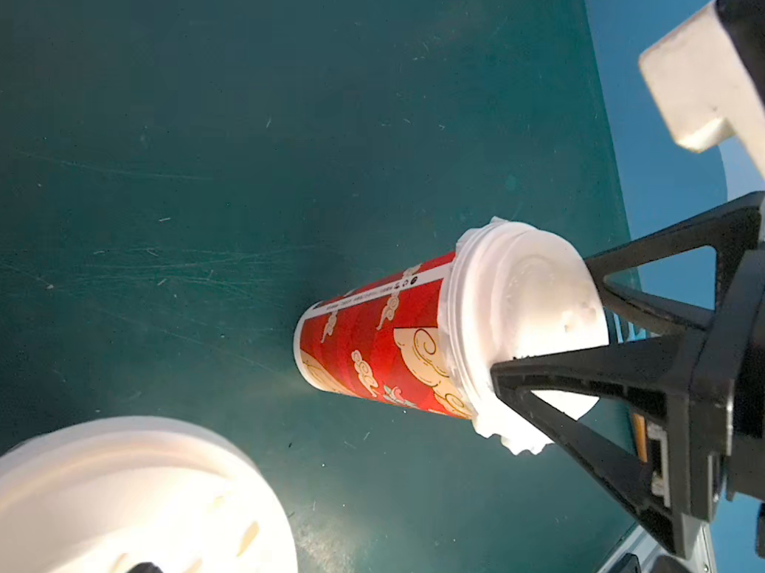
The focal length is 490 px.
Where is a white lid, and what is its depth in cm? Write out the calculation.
Pixel: (519, 302)
Opposite edges: (467, 403), (564, 240)
Size in the image = √((564 − 467)² + (403 − 240)²) = 190 px
Physical size ≈ 7.9 cm
Distance = focal length × physical size ÷ size in the image = 490 × 7.9 ÷ 190 = 20.4 cm
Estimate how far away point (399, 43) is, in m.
0.413
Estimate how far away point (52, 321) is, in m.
0.247
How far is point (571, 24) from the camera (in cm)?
59.4
